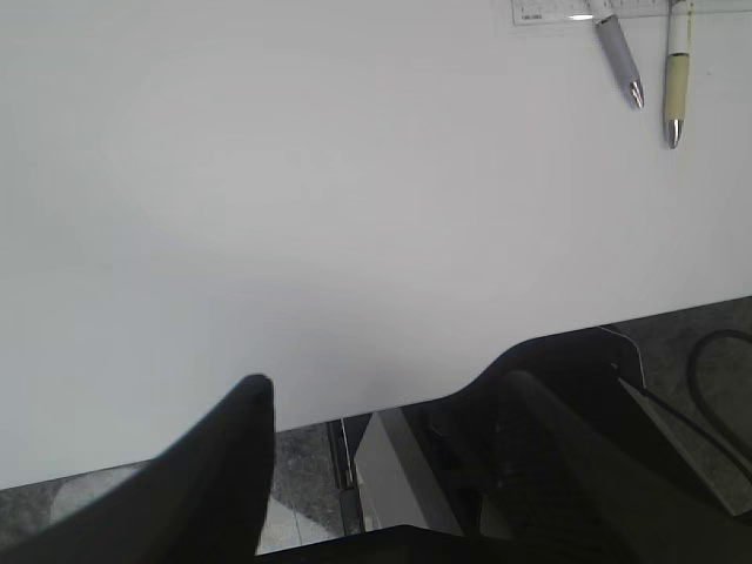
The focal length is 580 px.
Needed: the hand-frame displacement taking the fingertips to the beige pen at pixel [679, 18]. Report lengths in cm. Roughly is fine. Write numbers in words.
eighteen centimetres right; eight centimetres up; twenty-seven centimetres forward
